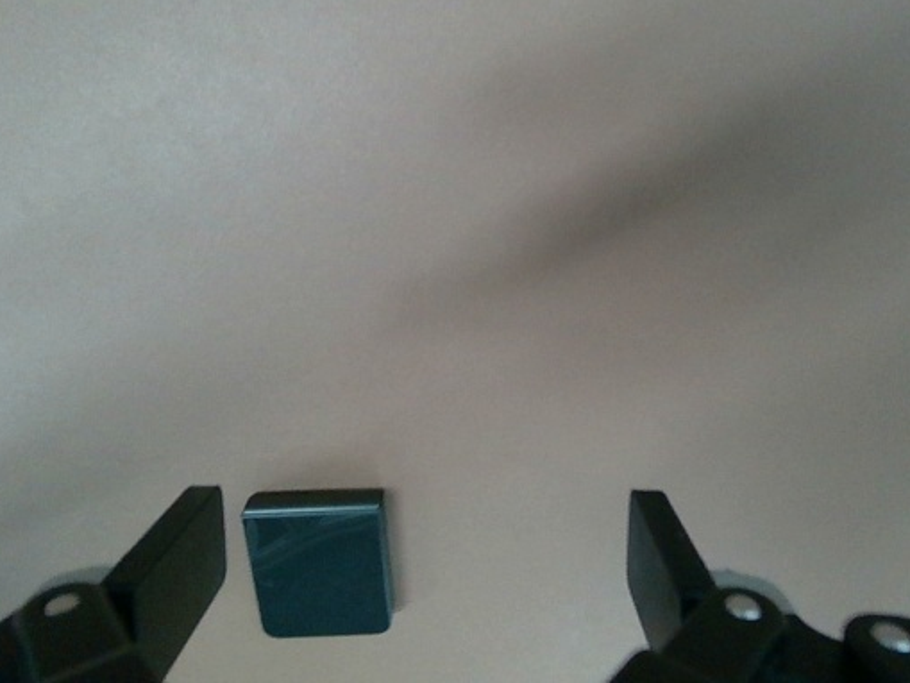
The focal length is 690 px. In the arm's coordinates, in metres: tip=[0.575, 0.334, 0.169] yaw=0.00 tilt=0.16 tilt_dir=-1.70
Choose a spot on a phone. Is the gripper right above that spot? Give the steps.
Phone: at (319, 562)
Going straight down, the gripper lands at: (459, 283)
Gap right in the picture ≈ -0.074 m
Gap up in the picture ≈ -0.148 m
Picture right, in the arm's axes = (cos(yaw), sin(yaw)) = (cos(0.00), sin(0.00)) = (1.000, 0.000)
Picture up, in the arm's axes = (-sin(yaw), cos(yaw)) = (0.000, 1.000)
Move = gap right × picture right + gap up × picture up = -0.074 × (1.000, 0.000) + (-0.148) × (0.000, 1.000) = (-0.074, -0.148) m
Target = tip + move = (0.575, 0.334) + (-0.074, -0.148) = (0.501, 0.186) m
Length of the move = √((-0.074)² + (-0.148)²) = 0.165 m
Lined up (within 0.02 m)? 0.165 ≥ 0.02, so no
